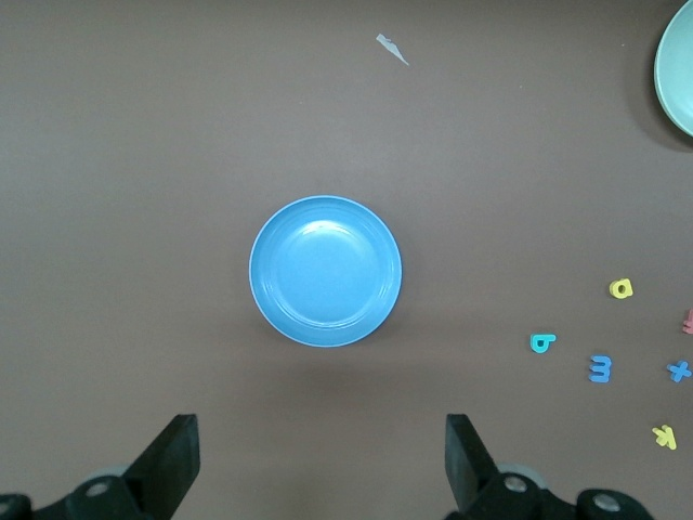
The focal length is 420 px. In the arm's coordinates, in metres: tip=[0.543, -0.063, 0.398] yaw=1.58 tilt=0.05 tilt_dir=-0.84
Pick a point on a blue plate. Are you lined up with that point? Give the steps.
Blue plate: pixel (325, 272)
Spot straight below the gripper: (353, 275)
Offset right in the picture: about -0.037 m
Offset up in the picture: about 0.004 m
Picture right, in the arm's axes = (cos(yaw), sin(yaw)) = (cos(1.58), sin(1.58)) = (-0.009, 1.000)
Picture up, in the arm's axes = (-sin(yaw), cos(yaw)) = (-1.000, -0.009)
Move = offset right * picture right + offset up * picture up = -0.037 * (-0.009, 1.000) + 0.004 * (-1.000, -0.009) = (-0.004, -0.037) m
New position = tip + move = (0.543, -0.063) + (-0.004, -0.037) = (0.539, -0.100) m
Distance to move = sqrt((-0.004)^2 + (-0.037)^2) = 0.037 m
Lined up (within 0.02 m)? 0.037 >= 0.02, so no
